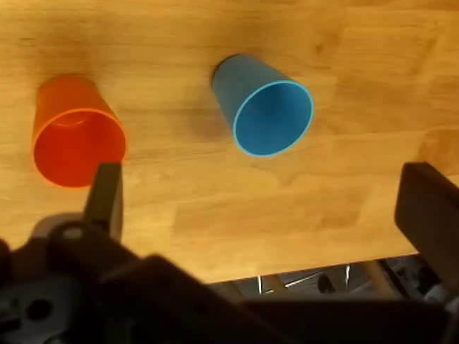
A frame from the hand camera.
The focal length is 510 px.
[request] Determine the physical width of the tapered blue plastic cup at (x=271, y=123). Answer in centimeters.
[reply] 7.2 centimeters
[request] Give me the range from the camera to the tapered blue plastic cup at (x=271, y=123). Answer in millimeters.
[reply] 493 millimeters
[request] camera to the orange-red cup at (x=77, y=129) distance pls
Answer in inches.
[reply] 19.7 inches
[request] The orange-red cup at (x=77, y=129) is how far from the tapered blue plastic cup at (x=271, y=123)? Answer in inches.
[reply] 7.4 inches
